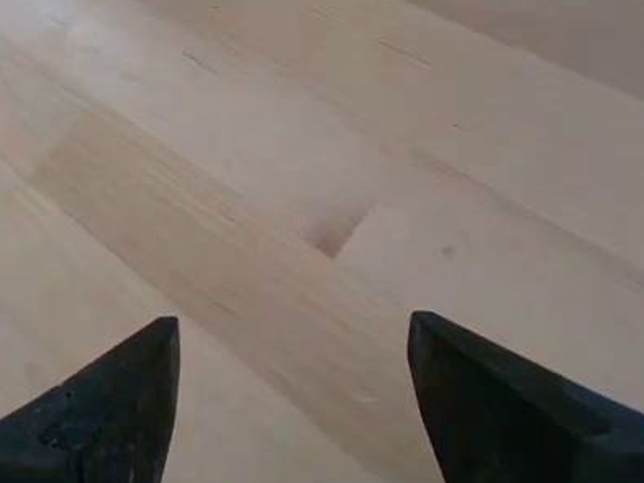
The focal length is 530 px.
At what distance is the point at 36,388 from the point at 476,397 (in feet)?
0.564

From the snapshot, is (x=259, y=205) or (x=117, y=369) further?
(x=259, y=205)

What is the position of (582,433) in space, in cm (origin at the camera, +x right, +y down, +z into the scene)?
(3.0, 2.2, 6.5)

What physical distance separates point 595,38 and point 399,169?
74 mm

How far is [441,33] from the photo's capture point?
0.644ft

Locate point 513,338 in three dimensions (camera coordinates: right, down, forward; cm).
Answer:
(5.6, 2.9, 16.6)

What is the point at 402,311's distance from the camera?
0.174 metres

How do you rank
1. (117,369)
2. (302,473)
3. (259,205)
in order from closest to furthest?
(117,369) → (302,473) → (259,205)

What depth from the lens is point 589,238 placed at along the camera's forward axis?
0.170 meters

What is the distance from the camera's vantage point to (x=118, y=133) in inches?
8.38

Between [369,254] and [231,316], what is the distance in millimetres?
52

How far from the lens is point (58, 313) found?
0.196 meters

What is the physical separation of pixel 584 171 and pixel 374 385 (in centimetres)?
9.2

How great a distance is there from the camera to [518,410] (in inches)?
2.95

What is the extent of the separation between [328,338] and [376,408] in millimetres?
26

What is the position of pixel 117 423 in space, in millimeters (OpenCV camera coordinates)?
(-25, 22, 62)

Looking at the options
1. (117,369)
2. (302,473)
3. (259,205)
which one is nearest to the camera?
(117,369)

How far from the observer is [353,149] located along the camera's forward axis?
0.628 ft

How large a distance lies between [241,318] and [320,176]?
0.057m

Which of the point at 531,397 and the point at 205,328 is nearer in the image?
the point at 531,397

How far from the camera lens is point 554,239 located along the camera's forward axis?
0.563 ft

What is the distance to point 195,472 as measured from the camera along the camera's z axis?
6.77 inches

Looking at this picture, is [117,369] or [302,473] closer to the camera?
[117,369]
